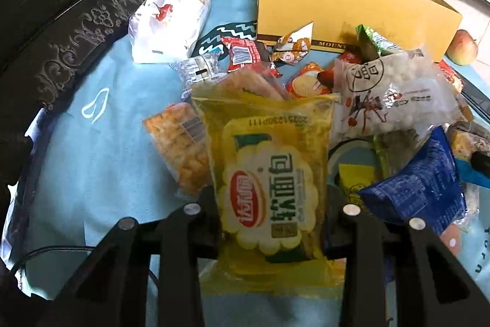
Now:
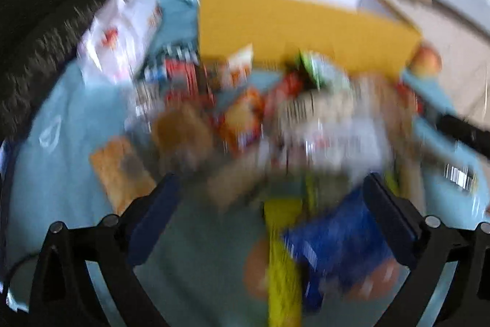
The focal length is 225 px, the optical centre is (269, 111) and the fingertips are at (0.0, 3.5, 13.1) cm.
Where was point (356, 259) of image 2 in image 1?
[437, 207]
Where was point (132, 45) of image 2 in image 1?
[187, 21]
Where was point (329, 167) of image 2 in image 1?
[401, 123]
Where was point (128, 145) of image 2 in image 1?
[190, 108]
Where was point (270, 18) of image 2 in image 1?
out of view
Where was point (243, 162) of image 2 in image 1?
[318, 122]
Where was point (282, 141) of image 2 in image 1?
[354, 102]
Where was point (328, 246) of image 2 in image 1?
[409, 195]
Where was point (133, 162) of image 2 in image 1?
[199, 123]
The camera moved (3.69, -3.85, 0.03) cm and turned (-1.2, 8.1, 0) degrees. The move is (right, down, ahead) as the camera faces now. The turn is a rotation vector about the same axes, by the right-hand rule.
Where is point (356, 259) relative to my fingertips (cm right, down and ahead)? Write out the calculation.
In image 1: (437, 207)
Lens distortion: too large to triangulate
Depth ≈ 12.9 cm
Right of the camera ≈ 6.3 cm
Down from the camera ≈ 10.9 cm
Offset = (right, down, depth) - fingertips = (6.3, 10.9, 12.9) - (0.0, 3.5, 13.1) = (6.3, 7.4, -0.2) cm
Between the fingers? no
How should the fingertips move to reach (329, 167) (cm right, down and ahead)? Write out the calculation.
In image 1: (401, 123)
Lens distortion: significant, but it mostly cancels in the depth
Without the rotation = (401, 123) rotated by (1.2, -8.1, 0) degrees = (361, 118)
Shift in y = 118 - 167 = -49 px
Pixels from centre = 118 - 111 = 7 px
Depth = (focal length · move down - pixels from centre · move ahead) / shift = (225 · (-3.85) - 7 · 0.03) / (-49) = (-866.25 - 0.21) / (-49) = -866.46 / (-49) = 17.7 cm
Right of the camera ≈ 4.9 cm
Down from the camera ≈ 4.6 cm
Offset = (right, down, depth) - fingertips = (4.9, 4.6, 17.7) - (0.0, 3.5, 13.1) = (4.9, 1.1, 4.6) cm
Between the fingers? no
